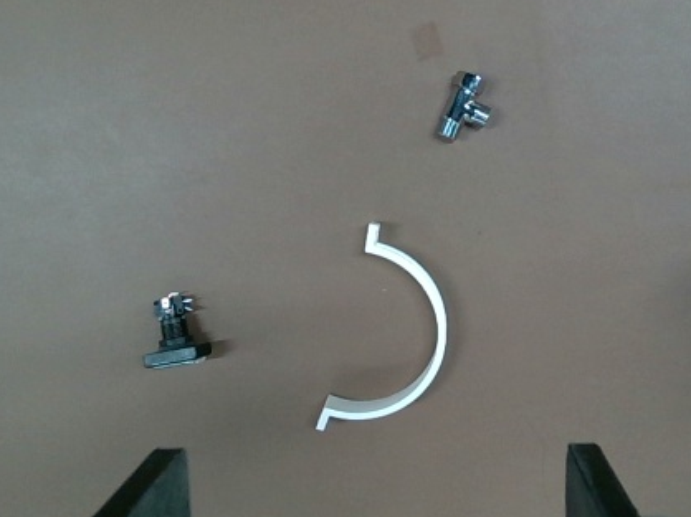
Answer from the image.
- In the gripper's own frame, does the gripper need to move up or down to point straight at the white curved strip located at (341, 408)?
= down
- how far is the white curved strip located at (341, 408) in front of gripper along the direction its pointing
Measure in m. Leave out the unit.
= 0.394
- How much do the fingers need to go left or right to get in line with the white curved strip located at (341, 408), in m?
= left by 0.062
